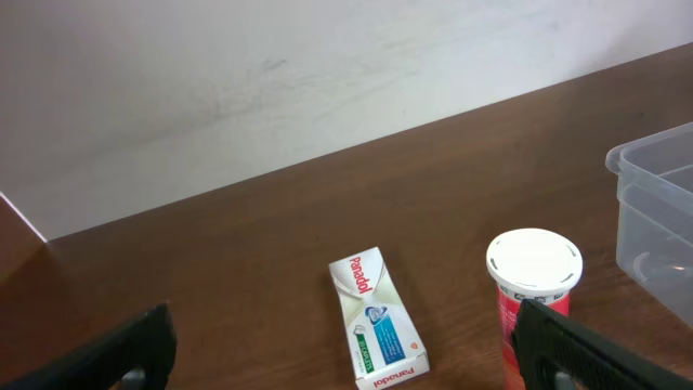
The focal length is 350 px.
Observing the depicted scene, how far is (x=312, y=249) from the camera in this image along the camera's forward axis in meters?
0.41

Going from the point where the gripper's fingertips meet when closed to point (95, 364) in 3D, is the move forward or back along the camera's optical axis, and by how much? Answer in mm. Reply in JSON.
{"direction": "back", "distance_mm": 29}

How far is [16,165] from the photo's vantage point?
0.58 m

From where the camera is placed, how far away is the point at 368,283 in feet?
0.99

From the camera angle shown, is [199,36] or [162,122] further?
[162,122]

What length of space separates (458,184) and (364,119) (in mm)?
235

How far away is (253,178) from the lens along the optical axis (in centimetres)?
63.6

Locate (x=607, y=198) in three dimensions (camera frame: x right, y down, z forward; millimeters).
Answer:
(258, 3, 345)

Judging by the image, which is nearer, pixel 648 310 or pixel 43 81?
pixel 648 310

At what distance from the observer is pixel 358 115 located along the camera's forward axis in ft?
1.98

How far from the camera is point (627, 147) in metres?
0.24

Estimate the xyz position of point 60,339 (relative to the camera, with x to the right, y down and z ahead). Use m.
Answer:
(-0.332, 0.166, 0.402)

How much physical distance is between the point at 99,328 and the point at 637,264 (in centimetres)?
52.9

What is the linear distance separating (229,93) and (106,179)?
273 millimetres

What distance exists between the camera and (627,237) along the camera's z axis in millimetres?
258

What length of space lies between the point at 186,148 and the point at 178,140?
19 mm

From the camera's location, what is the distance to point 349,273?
0.32 m

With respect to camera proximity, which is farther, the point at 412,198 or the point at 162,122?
the point at 162,122

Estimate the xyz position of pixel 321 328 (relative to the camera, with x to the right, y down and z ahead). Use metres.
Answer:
(-0.024, 0.118, 0.312)

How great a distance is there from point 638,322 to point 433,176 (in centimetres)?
27.1

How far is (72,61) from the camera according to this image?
1.701 ft

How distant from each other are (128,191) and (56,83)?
0.642 ft

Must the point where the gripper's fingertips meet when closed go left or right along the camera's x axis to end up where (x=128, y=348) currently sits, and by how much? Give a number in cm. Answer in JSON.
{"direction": "left", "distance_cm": 4.7}

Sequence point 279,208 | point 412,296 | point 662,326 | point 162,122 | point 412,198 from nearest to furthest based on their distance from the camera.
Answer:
point 662,326 → point 412,296 → point 412,198 → point 279,208 → point 162,122

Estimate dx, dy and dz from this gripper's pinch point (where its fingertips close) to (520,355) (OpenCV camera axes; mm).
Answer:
(47, 9, -3)

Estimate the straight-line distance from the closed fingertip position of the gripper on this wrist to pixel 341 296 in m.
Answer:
0.22

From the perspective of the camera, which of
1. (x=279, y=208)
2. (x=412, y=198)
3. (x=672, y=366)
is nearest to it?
(x=672, y=366)
